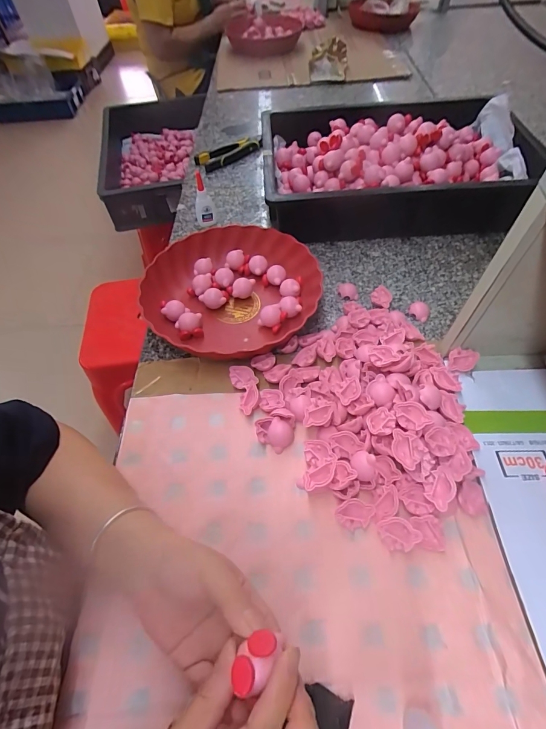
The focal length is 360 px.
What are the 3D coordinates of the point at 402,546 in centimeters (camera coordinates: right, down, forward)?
(11.6, 16.3, 31.9)

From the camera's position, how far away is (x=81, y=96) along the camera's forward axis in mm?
2181

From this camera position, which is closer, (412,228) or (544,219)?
(544,219)

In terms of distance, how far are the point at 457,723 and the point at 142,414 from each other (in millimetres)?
385

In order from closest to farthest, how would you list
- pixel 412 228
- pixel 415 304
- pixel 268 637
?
pixel 268 637 < pixel 415 304 < pixel 412 228

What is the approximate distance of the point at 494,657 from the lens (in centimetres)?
28.4

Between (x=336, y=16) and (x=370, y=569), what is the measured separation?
1665 mm

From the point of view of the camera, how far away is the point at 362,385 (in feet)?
1.345

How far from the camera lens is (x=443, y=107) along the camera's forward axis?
25.47 inches

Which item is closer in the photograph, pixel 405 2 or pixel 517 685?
pixel 517 685

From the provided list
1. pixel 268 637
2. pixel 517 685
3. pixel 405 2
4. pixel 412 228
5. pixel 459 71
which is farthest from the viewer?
pixel 405 2

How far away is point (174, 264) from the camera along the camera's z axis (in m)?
0.523

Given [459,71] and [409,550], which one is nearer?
[409,550]

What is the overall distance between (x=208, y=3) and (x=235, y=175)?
0.935 m

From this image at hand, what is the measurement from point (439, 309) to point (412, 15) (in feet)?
3.798

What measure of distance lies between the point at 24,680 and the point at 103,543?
0.087 metres

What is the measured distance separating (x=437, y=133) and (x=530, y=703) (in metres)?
0.678

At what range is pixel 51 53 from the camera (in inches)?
77.25

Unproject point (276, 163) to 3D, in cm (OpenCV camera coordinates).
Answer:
(0.6, -35.7, 63.1)

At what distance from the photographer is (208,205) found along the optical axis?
0.585 metres

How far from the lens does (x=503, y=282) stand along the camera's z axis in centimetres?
33.7

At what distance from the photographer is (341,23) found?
117.0 centimetres

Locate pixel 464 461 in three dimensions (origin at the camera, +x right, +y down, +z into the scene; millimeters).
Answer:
(184, 93, 342)
